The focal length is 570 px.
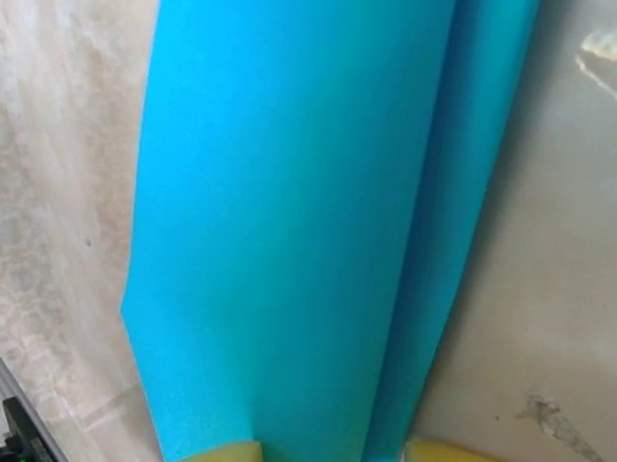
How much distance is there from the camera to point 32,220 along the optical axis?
264mm

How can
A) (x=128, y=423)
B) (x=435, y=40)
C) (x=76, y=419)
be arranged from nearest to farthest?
(x=435, y=40)
(x=128, y=423)
(x=76, y=419)

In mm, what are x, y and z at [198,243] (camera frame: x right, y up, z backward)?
(-19, -2, -98)

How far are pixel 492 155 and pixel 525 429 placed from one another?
3.7cm

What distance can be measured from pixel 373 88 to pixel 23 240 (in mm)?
267

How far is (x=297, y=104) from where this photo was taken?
0.254 ft

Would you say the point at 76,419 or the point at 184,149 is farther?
the point at 76,419

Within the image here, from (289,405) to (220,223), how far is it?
3.2 cm

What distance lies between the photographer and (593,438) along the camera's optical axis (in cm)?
6.7

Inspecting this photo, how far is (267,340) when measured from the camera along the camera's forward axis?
3.61 inches

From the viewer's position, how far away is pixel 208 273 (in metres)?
0.098

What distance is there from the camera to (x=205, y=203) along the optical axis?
95 mm

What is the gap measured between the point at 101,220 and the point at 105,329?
0.050 meters

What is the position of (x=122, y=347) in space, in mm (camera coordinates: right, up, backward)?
(-67, -42, -204)

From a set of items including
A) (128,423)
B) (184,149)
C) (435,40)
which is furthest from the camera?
(128,423)

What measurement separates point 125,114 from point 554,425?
0.128 meters

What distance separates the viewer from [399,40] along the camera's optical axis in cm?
6.6

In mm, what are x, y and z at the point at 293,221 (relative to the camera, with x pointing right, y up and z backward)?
(-2, 1, -82)

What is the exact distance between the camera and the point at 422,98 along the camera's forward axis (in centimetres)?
6.8

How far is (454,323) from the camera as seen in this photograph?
3.15 inches

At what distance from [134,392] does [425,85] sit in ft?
0.580

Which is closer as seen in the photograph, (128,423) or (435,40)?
(435,40)

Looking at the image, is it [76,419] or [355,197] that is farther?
[76,419]
